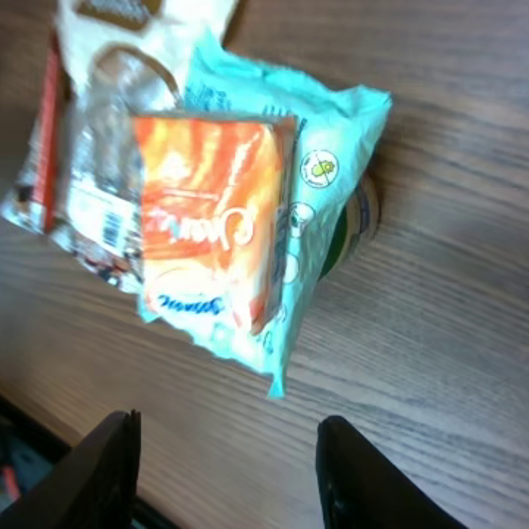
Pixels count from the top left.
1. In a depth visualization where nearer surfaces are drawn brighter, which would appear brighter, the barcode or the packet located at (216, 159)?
the packet
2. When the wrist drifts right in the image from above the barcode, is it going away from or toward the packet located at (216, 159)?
toward
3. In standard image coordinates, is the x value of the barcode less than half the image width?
yes
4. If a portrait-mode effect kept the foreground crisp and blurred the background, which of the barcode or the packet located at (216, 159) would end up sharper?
the packet
